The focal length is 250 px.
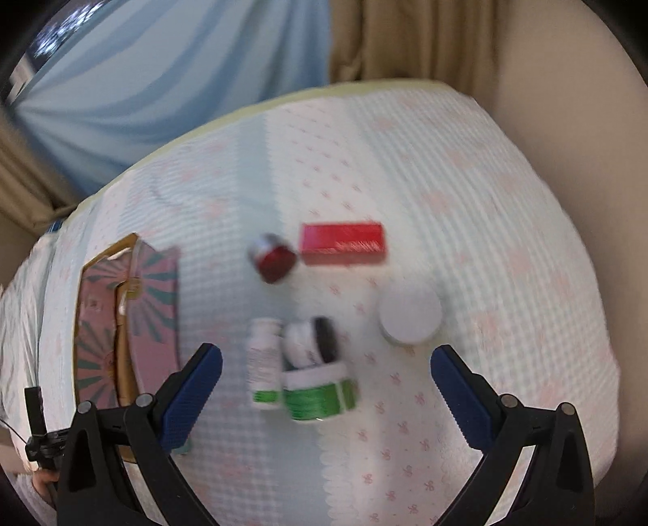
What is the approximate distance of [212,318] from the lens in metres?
0.33

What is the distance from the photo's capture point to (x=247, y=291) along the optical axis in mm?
333

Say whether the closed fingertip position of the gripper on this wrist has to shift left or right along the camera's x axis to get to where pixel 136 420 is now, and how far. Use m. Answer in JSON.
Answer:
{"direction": "left", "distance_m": 0.059}

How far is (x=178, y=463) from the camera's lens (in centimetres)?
24.5

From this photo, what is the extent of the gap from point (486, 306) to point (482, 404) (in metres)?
0.26

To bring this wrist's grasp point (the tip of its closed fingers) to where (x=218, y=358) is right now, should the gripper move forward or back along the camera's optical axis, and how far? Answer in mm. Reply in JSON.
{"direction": "back", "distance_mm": 28}

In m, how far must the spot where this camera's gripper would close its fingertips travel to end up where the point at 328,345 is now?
0.13

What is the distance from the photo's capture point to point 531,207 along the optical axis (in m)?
0.30

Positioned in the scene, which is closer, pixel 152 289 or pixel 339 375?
pixel 339 375

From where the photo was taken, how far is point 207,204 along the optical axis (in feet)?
1.33

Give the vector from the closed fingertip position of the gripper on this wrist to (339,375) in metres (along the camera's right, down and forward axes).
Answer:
(0.015, 0.061, 0.098)

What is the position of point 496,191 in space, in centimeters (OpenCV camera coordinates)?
(28.8, -13.9, 32.3)

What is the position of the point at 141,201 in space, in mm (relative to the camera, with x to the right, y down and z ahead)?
(-436, -177, 458)

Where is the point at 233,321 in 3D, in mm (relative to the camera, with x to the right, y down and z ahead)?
(-123, 63, 321)

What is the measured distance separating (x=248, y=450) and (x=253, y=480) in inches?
1.84

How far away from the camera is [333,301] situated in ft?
1.02

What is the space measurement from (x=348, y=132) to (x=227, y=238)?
0.29m

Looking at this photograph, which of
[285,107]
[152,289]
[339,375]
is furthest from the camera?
[285,107]

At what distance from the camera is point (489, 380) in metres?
0.24

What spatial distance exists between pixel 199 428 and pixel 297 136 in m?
0.53

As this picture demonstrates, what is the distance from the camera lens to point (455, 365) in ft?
0.28

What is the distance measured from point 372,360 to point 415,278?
0.380 feet

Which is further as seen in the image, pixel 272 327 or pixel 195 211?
pixel 195 211

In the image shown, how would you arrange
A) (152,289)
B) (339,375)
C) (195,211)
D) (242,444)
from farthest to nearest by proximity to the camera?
(195,211), (152,289), (242,444), (339,375)

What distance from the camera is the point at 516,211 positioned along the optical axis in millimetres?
305

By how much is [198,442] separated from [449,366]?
0.35 m

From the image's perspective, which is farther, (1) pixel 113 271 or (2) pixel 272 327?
(1) pixel 113 271
